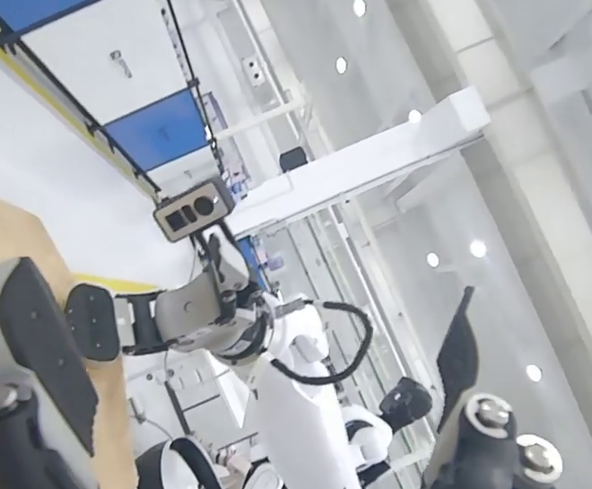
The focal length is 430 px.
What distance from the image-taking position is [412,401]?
6.562 ft

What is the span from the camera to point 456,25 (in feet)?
13.62

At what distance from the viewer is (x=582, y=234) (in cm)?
405.7

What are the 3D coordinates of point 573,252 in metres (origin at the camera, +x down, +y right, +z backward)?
(0.077, 2.486, -4.033)

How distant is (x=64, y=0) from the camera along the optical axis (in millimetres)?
2414

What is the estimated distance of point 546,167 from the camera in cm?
410.2

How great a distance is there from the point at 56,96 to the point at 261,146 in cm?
302.3

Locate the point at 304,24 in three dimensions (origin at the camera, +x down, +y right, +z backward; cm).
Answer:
(-289.7, 10.6, -581.7)

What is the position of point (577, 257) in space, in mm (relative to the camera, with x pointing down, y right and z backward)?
(126, 2520, -4031)

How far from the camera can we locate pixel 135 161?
4.52 meters

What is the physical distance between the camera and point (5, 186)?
1.98m

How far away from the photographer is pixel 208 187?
363 mm

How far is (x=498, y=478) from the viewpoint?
0.07m

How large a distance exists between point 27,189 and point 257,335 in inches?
91.81
